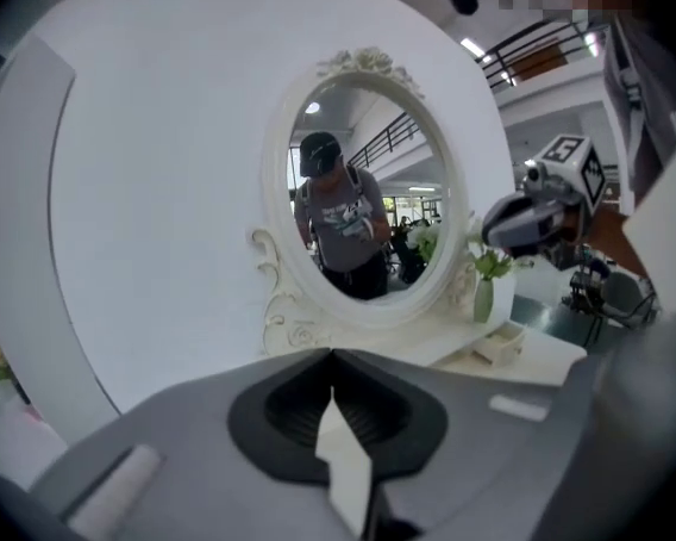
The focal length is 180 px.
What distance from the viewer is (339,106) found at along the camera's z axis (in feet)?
1.078

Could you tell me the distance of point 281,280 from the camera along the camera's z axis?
1.099 ft

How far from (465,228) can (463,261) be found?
0.102 metres

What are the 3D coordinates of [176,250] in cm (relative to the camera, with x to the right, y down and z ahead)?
(-31.6, -3.5, 27.4)

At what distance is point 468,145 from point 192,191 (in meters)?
0.817

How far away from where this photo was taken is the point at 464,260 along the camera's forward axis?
1.613 feet

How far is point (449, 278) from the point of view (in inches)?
19.30

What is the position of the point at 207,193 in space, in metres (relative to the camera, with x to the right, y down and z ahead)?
(-0.242, -0.142, 0.269)

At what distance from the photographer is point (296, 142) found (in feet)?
1.009

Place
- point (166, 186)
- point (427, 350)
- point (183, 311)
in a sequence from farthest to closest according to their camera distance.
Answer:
point (427, 350) → point (183, 311) → point (166, 186)

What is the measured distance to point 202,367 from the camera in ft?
1.103

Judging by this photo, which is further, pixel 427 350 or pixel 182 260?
pixel 427 350

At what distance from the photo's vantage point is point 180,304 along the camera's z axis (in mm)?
296

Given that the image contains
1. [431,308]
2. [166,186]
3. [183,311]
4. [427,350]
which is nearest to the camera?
[166,186]

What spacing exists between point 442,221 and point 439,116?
0.322 m

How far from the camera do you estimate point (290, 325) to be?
35.5 centimetres

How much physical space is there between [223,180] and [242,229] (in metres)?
0.102

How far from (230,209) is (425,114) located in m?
0.564

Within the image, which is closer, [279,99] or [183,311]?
[279,99]

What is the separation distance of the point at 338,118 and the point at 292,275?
37.6cm

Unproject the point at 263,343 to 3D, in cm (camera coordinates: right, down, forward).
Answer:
(-15.5, 15.7, 34.8)

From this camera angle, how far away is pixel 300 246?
1.069 feet

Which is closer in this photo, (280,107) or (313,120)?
(280,107)
